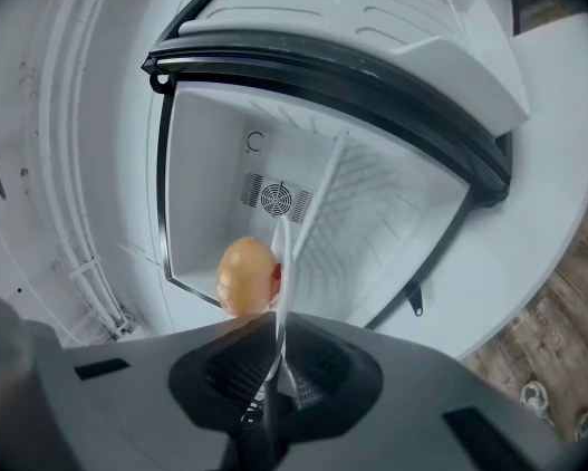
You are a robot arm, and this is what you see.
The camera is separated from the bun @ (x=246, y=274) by 152mm.
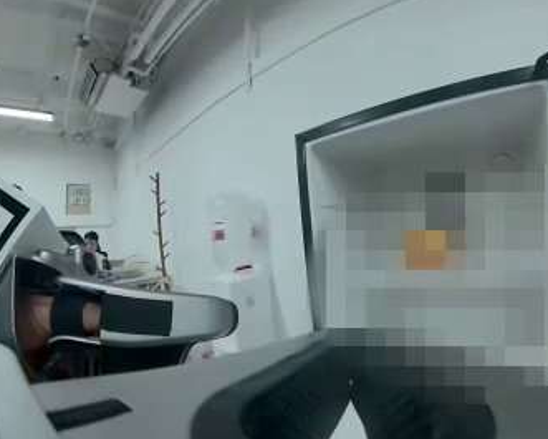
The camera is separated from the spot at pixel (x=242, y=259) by 1528mm.
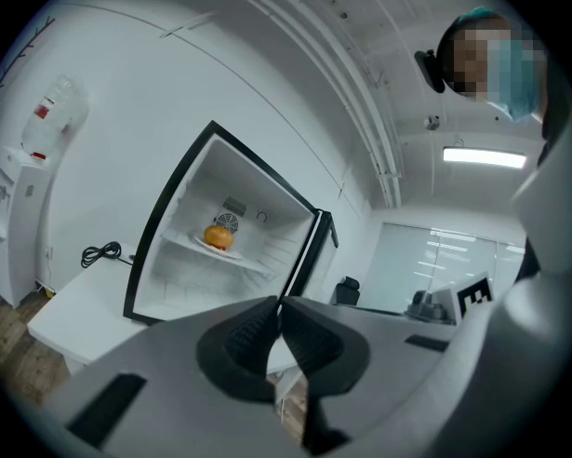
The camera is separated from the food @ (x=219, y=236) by 375mm.
